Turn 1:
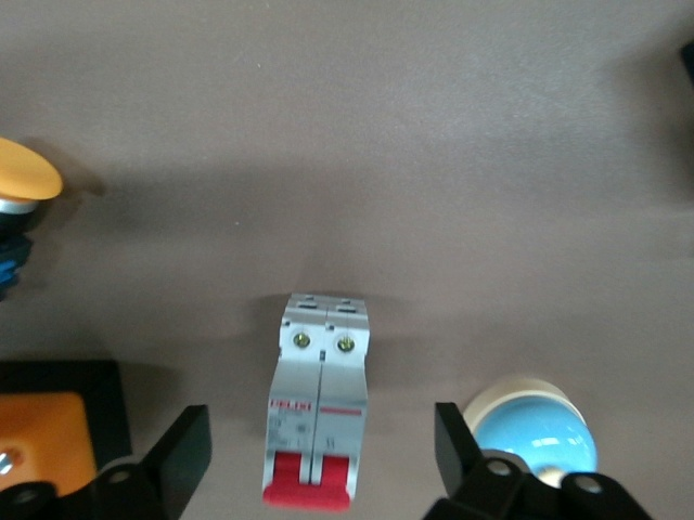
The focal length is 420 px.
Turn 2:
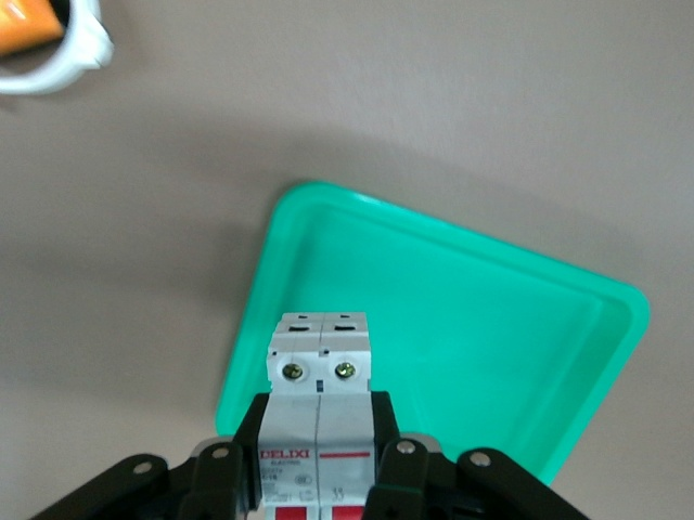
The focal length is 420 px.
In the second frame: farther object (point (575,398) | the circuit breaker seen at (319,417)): point (575,398)
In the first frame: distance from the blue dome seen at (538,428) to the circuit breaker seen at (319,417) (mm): 110
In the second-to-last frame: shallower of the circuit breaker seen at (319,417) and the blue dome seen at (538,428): circuit breaker
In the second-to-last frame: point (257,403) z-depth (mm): 218
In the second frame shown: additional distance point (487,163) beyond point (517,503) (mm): 245
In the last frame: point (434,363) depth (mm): 393
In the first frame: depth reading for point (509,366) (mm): 214
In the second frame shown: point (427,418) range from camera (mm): 413
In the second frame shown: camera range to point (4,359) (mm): 374
